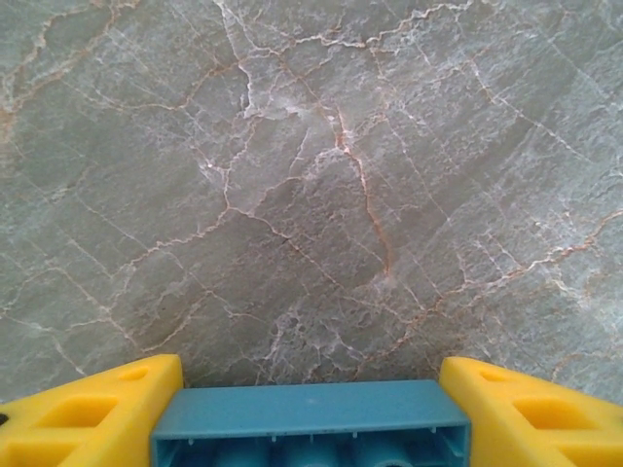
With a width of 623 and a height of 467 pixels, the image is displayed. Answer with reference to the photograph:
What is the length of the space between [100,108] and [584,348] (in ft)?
0.457

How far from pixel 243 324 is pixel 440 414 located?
49 mm

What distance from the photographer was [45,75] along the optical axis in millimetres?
90

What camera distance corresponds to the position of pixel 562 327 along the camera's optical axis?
4.01 inches

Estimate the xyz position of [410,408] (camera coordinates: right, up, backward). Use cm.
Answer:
(2.1, -3.6, -7.9)

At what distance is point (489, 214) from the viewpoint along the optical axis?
9.9 cm

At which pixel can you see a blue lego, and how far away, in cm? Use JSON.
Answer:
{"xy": [311, 419], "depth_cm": 7.6}

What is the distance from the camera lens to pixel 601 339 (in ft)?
0.337

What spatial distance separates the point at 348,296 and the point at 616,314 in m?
0.073

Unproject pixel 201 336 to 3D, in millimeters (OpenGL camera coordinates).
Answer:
(-26, -26, -96)

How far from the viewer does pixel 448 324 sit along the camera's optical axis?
0.327 ft

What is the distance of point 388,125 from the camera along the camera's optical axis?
9.6 cm

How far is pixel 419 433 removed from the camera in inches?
3.16

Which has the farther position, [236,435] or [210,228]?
[210,228]

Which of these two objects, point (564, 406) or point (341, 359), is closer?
point (564, 406)

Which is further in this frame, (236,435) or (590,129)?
(590,129)

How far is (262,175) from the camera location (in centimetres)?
9.5

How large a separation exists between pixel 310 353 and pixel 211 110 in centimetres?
6.5
